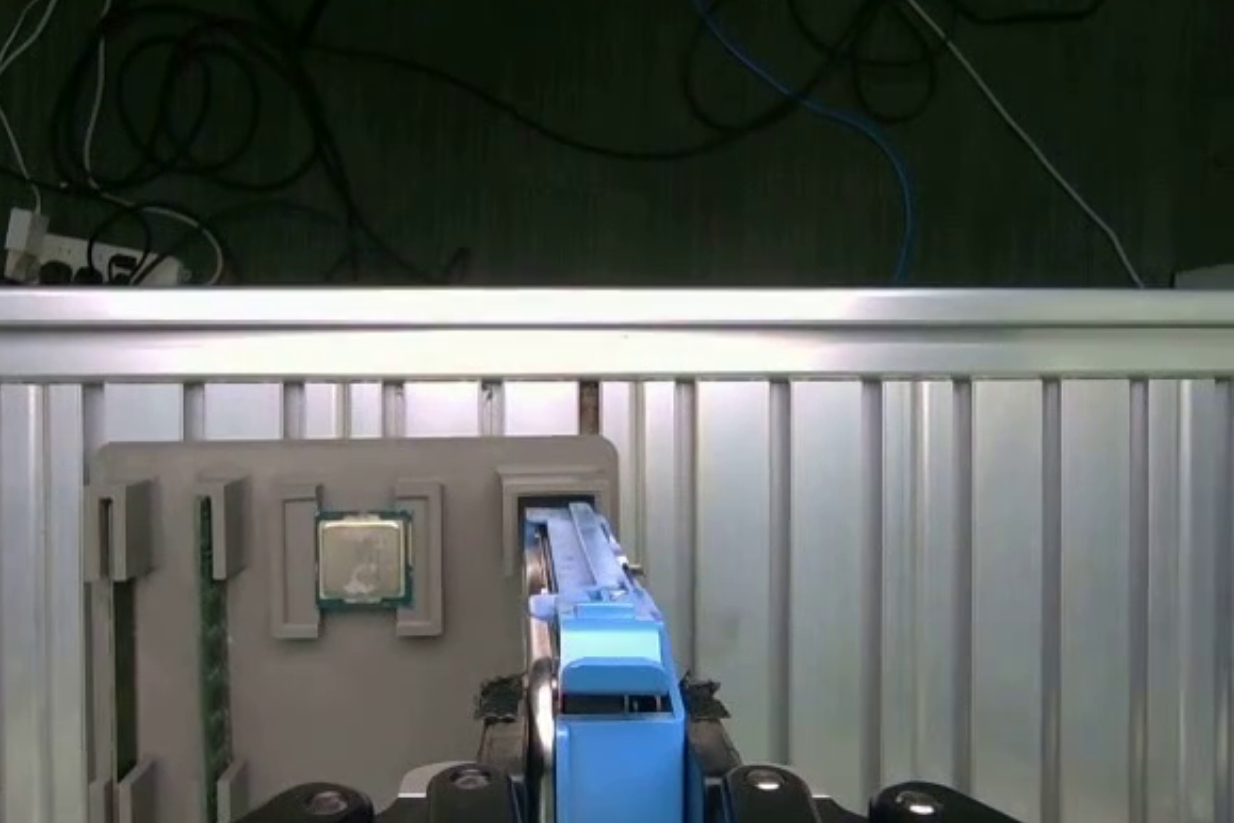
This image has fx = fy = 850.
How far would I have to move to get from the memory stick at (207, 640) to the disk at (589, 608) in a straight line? 8.3 inches
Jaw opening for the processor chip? 1.4 inches
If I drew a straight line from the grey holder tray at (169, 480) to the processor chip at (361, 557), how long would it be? 3.1 inches
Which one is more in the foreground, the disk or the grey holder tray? the disk
